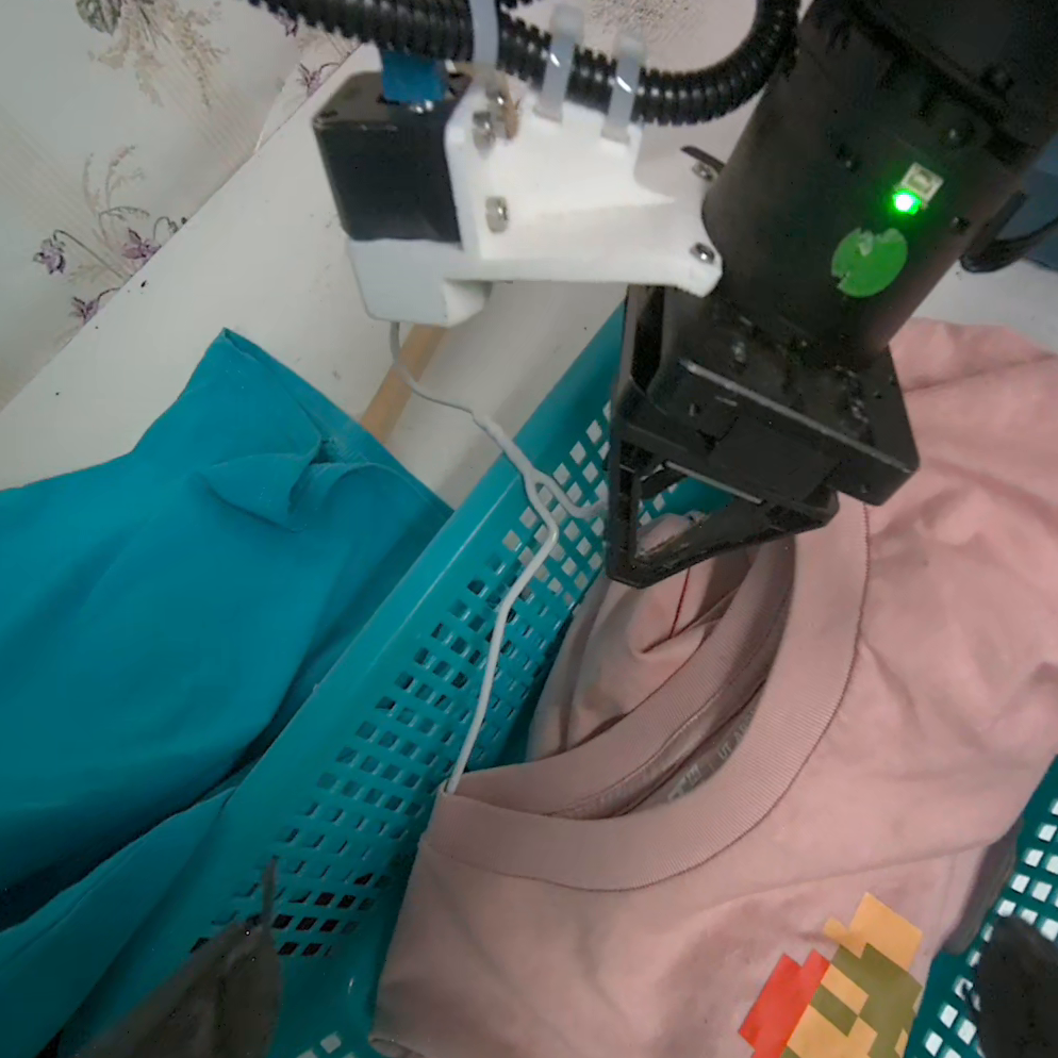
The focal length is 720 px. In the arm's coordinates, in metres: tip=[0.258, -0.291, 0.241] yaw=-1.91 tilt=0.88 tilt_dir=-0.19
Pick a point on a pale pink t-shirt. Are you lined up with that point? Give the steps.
Pale pink t-shirt: at (668, 940)
Where the gripper would land if lowered vertically: (709, 905)
Gap right in the image ≈ -0.015 m
Gap up in the image ≈ -0.012 m
Image right, in the arm's axes = (cos(yaw), sin(yaw)) = (cos(-1.91), sin(-1.91)) = (-0.333, -0.943)
Image up, in the arm's axes = (-sin(yaw), cos(yaw)) = (0.943, -0.333)
Move = gap right × image right + gap up × image up = -0.015 × (-0.333, -0.943) + (-0.012) × (0.943, -0.333) = (-0.006, 0.018) m
Goal = tip + move = (0.258, -0.291) + (-0.006, 0.018) = (0.252, -0.273) m
Length of the move = √((-0.006)² + 0.018²) = 0.019 m
Lined up (within 0.02 m)? 0.019 < 0.02, so yes
